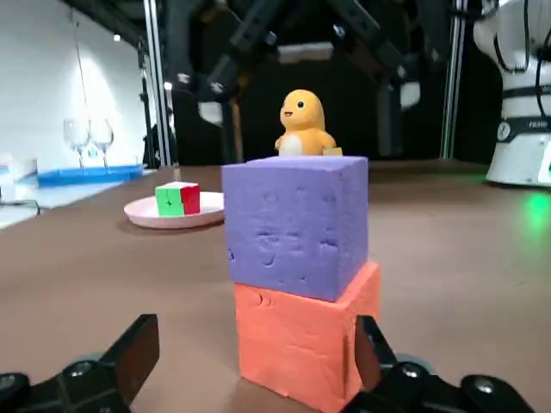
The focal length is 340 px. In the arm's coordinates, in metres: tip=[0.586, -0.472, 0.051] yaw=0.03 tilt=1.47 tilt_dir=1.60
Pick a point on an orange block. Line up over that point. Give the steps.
Orange block: at (306, 339)
Going straight down, the gripper lands at: (265, 410)
Gap right in the picture ≈ 0.022 m
Gap up in the picture ≈ 0.003 m
Picture right, in the arm's axes = (cos(yaw), sin(yaw)) = (cos(0.03), sin(0.03)) = (1.000, 0.030)
Picture up, in the arm's axes = (-sin(yaw), cos(yaw)) = (-0.030, 1.000)
Move = gap right * picture right + gap up * picture up = 0.022 * (1.000, 0.030) + 0.003 * (-0.030, 1.000) = (0.022, 0.004) m
Target = tip + move = (0.586, -0.472) + (0.022, 0.004) = (0.608, -0.468) m
Distance to move = sqrt(0.022^2 + 0.004^2) = 0.022 m
Lined up to begin with (within 0.02 m)? 0.022 >= 0.02, so no
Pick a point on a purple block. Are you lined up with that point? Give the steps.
Purple block: at (296, 224)
Going straight down, the gripper lands at: (265, 410)
Gap right in the picture ≈ 0.019 m
Gap up in the picture ≈ 0.005 m
Picture right, in the arm's axes = (cos(yaw), sin(yaw)) = (cos(0.03), sin(0.03)) = (1.000, 0.030)
Picture up, in the arm's axes = (-sin(yaw), cos(yaw)) = (-0.030, 1.000)
Move = gap right * picture right + gap up * picture up = 0.019 * (1.000, 0.030) + 0.005 * (-0.030, 1.000) = (0.019, 0.006) m
Target = tip + move = (0.586, -0.472) + (0.019, 0.006) = (0.605, -0.466) m
Distance to move = sqrt(0.019^2 + 0.006^2) = 0.01992 m
Lined up (within 0.02 m)? 0.01992 < 0.02, so yes
